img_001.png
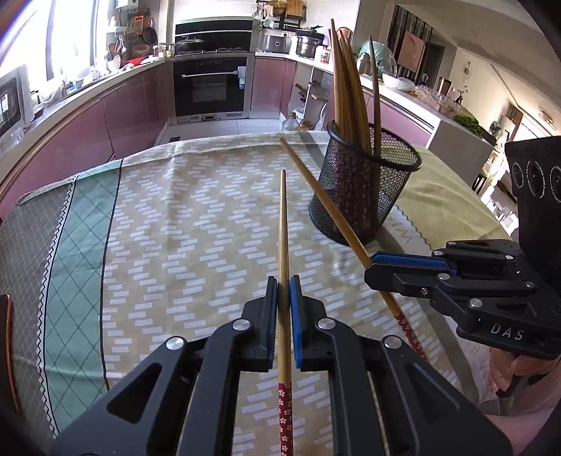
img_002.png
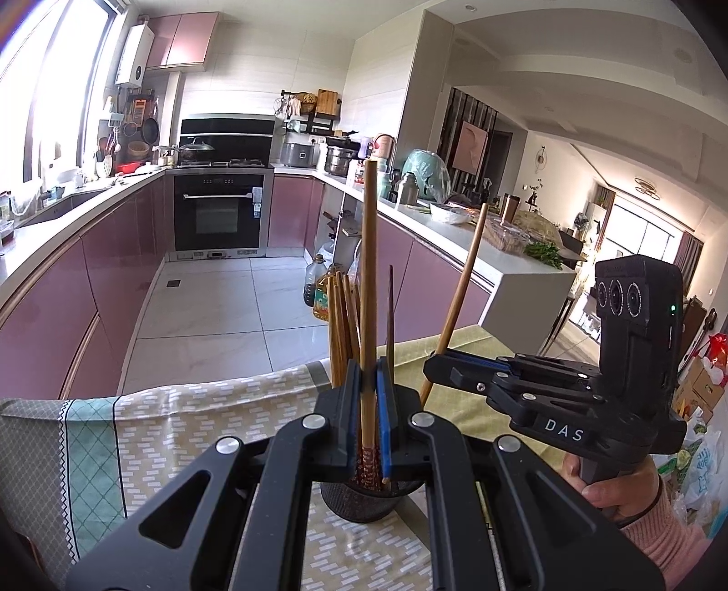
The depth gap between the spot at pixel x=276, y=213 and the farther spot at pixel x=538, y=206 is 203.0 centimetres.
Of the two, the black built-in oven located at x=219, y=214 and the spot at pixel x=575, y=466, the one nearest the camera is the spot at pixel x=575, y=466.
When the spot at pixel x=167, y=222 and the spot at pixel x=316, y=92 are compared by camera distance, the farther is the spot at pixel x=316, y=92.
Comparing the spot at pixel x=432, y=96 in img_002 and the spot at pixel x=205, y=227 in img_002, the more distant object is the spot at pixel x=205, y=227 in img_002.
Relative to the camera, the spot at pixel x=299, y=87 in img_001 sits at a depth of 170.5 centimetres.
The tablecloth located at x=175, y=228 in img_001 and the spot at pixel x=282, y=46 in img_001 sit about 253.3 centimetres from each other.
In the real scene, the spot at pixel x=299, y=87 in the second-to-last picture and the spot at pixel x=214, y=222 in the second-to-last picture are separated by 199.9 centimetres, point to point.
